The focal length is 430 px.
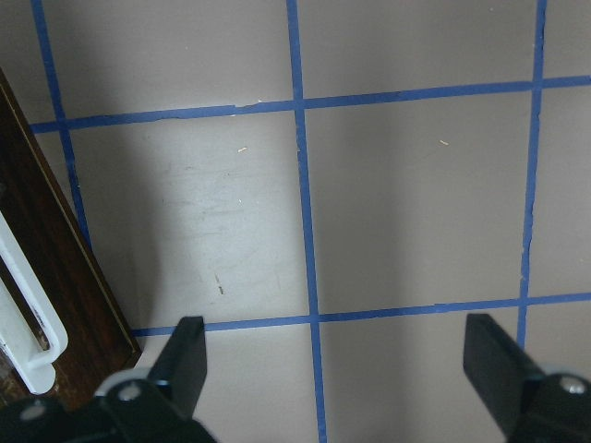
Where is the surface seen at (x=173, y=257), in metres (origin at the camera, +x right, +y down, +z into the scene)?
(-0.140, 0.040, 0.467)

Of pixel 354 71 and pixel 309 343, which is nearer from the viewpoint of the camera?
pixel 354 71

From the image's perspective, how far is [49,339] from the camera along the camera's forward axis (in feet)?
1.02

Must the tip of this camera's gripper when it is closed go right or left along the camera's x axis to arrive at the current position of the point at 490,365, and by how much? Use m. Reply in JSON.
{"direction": "right", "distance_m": 0.042}

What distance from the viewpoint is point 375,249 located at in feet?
1.54

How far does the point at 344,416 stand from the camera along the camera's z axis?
1.721 feet

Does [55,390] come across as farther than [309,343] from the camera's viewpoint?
No

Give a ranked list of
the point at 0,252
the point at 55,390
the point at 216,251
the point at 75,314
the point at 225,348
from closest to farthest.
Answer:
the point at 0,252 → the point at 55,390 → the point at 75,314 → the point at 216,251 → the point at 225,348

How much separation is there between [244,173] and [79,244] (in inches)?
7.27

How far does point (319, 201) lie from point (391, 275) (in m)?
0.12

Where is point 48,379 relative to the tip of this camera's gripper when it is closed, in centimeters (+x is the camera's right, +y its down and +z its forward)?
(-20.3, 8.2, 16.5)

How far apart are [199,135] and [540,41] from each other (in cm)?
34.5

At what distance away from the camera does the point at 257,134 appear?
1.426 ft

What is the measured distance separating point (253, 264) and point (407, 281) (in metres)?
0.17

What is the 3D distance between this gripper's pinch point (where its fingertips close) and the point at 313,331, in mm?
346

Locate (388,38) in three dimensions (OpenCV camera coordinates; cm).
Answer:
(8.2, -17.4, 41.4)

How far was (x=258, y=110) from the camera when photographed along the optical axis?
429 mm

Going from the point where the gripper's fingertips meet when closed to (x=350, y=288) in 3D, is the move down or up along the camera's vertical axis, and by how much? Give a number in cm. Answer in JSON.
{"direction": "down", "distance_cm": 3.7}

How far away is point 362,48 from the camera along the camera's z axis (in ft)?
1.36

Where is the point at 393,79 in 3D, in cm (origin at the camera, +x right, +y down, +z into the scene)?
(8.9, -13.8, 42.3)

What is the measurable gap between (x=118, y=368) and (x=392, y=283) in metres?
0.30

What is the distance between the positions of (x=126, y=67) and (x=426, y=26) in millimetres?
290

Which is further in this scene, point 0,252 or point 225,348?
point 225,348

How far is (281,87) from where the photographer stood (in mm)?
424

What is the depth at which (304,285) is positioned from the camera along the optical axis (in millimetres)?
478

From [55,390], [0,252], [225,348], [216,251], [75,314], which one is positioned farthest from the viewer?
[225,348]

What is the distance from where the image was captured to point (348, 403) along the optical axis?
520 millimetres
